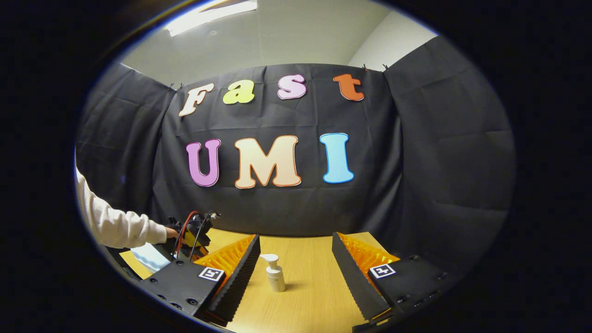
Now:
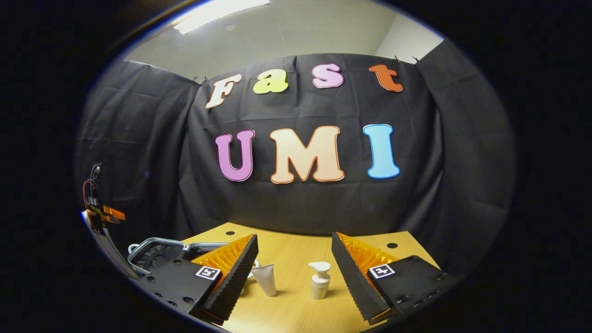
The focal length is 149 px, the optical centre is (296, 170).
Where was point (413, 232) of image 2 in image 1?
[375, 233]
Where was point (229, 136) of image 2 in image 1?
[198, 144]
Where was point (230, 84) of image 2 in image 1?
[202, 93]
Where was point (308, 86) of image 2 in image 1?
[273, 97]
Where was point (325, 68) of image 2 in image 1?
[291, 79]
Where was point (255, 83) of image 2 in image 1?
[225, 93]
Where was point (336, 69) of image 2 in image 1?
[301, 80]
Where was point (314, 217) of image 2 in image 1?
[275, 219]
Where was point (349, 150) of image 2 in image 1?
[306, 157]
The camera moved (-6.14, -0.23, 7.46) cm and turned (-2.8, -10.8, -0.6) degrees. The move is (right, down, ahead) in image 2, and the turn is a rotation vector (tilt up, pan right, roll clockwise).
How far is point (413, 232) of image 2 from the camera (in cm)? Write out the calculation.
In image 1: (375, 233)
Lens distortion: too large to triangulate
Depth by eye ≈ 58.5 cm
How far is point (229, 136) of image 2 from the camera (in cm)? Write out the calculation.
In image 1: (198, 144)
Lens distortion: too large to triangulate
Depth by eye ≈ 82.6 cm
